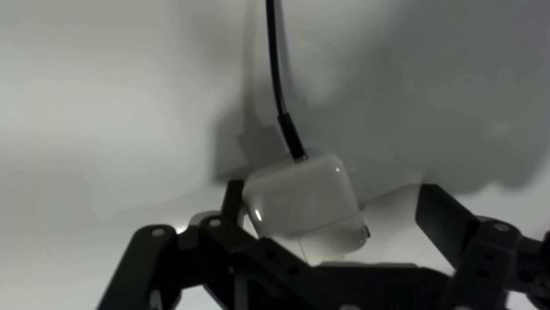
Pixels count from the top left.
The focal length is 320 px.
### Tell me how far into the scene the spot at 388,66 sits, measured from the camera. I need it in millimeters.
150 millimeters

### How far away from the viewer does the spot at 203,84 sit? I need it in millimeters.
152 millimeters

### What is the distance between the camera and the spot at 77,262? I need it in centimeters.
17.1 centimeters

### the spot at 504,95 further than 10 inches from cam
No

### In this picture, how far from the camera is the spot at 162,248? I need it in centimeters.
9.9 centimeters

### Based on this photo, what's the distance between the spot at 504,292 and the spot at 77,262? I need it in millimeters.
188 millimeters

